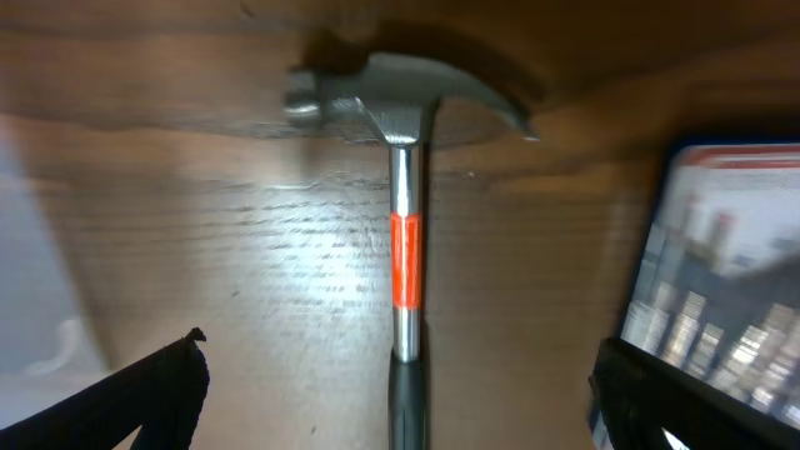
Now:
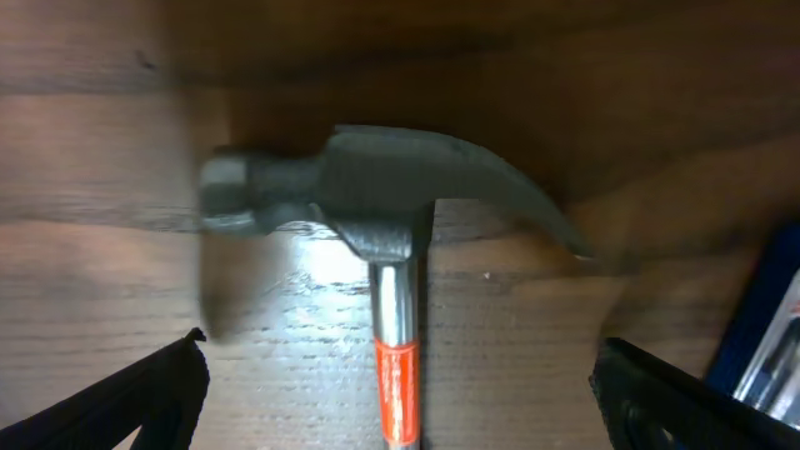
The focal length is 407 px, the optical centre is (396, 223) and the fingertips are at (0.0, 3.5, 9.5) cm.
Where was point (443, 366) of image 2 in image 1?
[439, 254]
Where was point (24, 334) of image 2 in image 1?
[124, 225]
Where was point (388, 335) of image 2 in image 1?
[400, 207]
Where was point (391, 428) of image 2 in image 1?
[400, 292]
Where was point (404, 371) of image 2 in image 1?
[411, 239]
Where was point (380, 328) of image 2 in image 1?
[395, 201]
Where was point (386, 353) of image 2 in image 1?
[399, 222]
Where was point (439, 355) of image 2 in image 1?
[436, 243]
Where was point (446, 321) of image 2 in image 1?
[442, 214]
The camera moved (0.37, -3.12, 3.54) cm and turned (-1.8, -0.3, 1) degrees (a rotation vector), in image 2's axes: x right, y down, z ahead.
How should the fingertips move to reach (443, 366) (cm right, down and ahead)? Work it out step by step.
Match in image 1: (439, 254)
Lens distortion: small
With the camera's turn undone = (439, 254) rotated by (1.8, 0.3, -1) degrees = (441, 240)
Disparity in y = 240 - 366 = -126 px
Pixels from centre = 240 - 223 = 17 px
Depth = (focal length * move down - pixels from centre * move ahead) / disparity = (407 * (-3.12) - 17 * 3.54) / (-126) = (-1269.84 - 60.18) / (-126) = -1330.02 / (-126) = 10.6 cm
Right of the camera = (x - centre x) * depth / focal length = (443 - 396) * 10.6 / 407 = 1.2 cm
Down from the camera = (y - centre y) * depth / focal length = (366 - 223) * 10.6 / 407 = 3.7 cm
From the fingertips = (right, down, depth) - fingertips = (1.2, 3.7, 10.6) - (0.0, 3.5, 9.5) = (1.2, 0.2, 1.1) cm
Between the fingers? maybe
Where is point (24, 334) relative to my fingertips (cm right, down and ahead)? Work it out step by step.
Match in image 1: (124, 225)
Lens distortion: small
With the camera's turn undone = (124, 225) rotated by (1.8, 0.3, -1) degrees = (127, 217)
Disparity in y = 217 - 334 = -117 px
Pixels from centre = 217 - 223 = -6 px
Depth = (focal length * move down - pixels from centre * move ahead) / disparity = (407 * (-3.12) - (-6) * 3.54) / (-117) = (-1269.84 - (-21.24)) / (-117) = -1248.6 / (-117) = 10.7 cm
Right of the camera = (x - centre x) * depth / focal length = (24 - 396) * 10.7 / 407 = -9.8 cm
Down from the camera = (y - centre y) * depth / focal length = (334 - 223) * 10.7 / 407 = 2.9 cm
From the fingertips = (right, down, depth) - fingertips = (-9.8, 2.9, 10.7) - (0.0, 3.5, 9.5) = (-9.8, -0.6, 1.2) cm
Between the fingers? no
